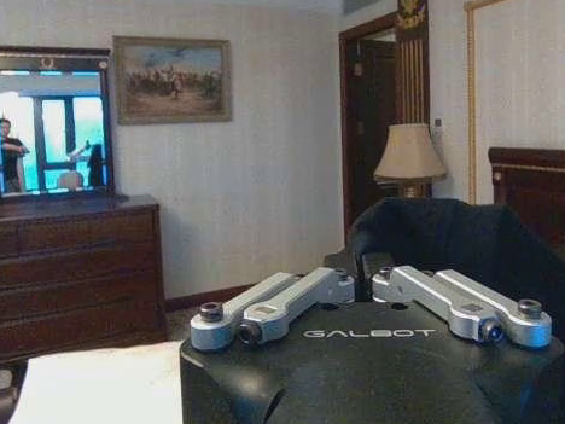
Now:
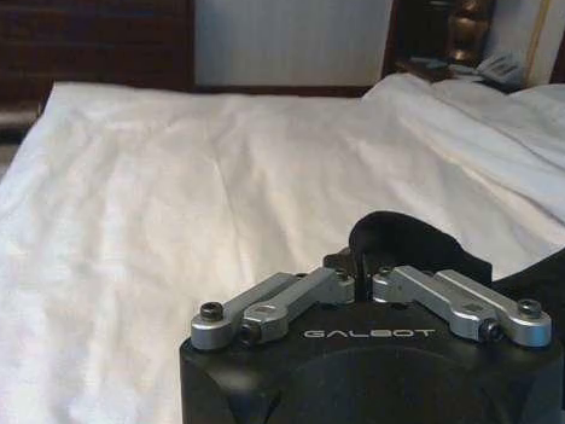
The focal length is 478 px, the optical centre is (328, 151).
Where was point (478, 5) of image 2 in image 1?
[418, 193]
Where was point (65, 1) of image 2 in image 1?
[35, 248]
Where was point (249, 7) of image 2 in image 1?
[211, 217]
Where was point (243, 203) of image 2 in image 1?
out of view
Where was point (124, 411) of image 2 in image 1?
out of view
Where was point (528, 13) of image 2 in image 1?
[460, 193]
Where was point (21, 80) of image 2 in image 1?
out of view
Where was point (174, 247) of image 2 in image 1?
out of view
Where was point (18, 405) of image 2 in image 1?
out of view
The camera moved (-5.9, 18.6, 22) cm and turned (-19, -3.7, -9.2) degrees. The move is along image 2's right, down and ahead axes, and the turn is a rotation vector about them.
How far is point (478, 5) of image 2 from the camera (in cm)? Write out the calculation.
In image 1: (418, 193)
Lens distortion: small
Without the rotation = (418, 193) rotated by (19, 3.7, 9.2) degrees = (458, 49)
Disparity in y = 49 - 5 = 44 px
Pixels from centre = 49 - 151 = -102 px
Depth = (focal length * move down - pixels from centre * move ahead) / disparity = (478 * 18.6 - (-102) * 22) / 44 = (8890.8 - (-2244)) / 44 = 11134.8 / 44 = 253.1 cm
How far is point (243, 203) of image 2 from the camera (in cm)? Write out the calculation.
In image 1: out of view, so can't triangulate
Estimated depth ~ 91.0 cm
